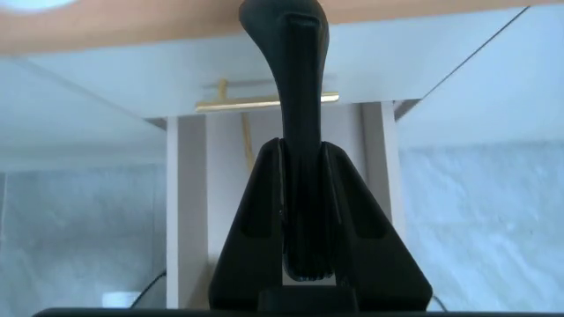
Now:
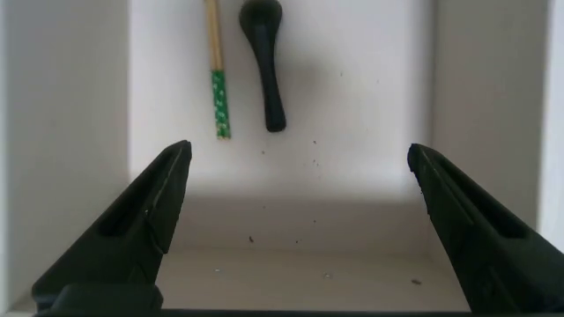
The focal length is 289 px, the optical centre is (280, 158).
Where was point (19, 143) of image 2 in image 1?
[179, 249]
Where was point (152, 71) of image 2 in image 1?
[221, 197]
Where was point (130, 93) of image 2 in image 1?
[209, 209]
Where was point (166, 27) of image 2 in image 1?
[227, 174]
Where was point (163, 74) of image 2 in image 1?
[227, 198]
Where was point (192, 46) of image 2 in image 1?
[242, 183]
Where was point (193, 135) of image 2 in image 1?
hidden
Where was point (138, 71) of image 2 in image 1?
[213, 197]
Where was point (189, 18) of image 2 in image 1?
[240, 169]
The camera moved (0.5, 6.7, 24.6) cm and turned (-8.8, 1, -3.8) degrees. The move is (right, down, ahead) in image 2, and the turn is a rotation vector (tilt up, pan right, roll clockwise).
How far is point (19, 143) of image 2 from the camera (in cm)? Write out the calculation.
In image 1: (179, 249)
Lens distortion: small
With the camera's turn undone = (179, 249) rotated by (8.8, -1, 3.8) degrees = (173, 196)
Disparity in x = 173 - 19 = 154 px
Pixels from centre = 173 - 280 = -107 px
Depth = (focal length * move right - pixels from centre * move ahead) / disparity = (289 * 0.5 - (-107) * 24.6) / 154 = (144.5 - (-2632.2)) / 154 = 2776.7 / 154 = 18.0 cm
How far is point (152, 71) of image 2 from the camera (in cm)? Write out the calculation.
In image 1: (221, 197)
Lens distortion: small
With the camera's turn undone = (221, 197) rotated by (8.8, -1, 3.8) degrees = (215, 148)
Disparity in y = 148 - 71 = 77 px
Pixels from centre = 148 - 158 = -10 px
Depth = (focal length * move down - pixels from centre * move ahead) / disparity = (289 * 6.7 - (-10) * 24.6) / 77 = (1936.3 - (-246)) / 77 = 2182.3 / 77 = 28.3 cm
